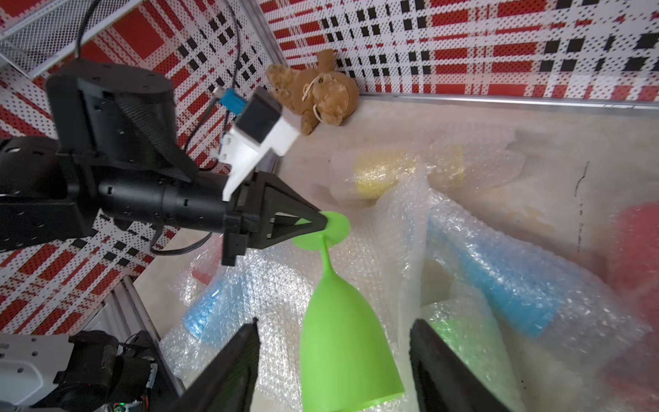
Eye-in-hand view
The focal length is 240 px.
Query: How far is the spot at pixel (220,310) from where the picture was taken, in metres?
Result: ~0.373 metres
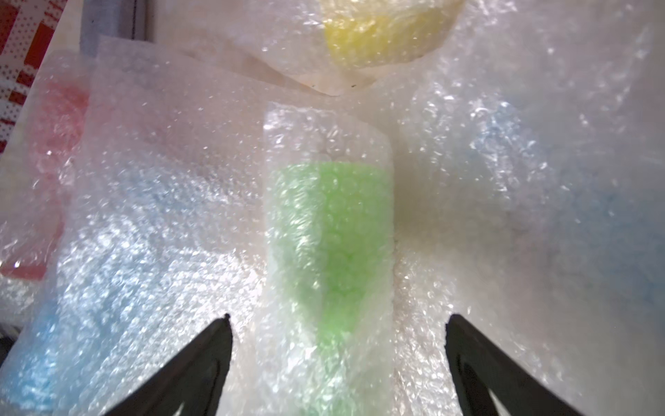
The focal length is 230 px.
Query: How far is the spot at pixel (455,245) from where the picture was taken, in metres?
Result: ~0.182 metres
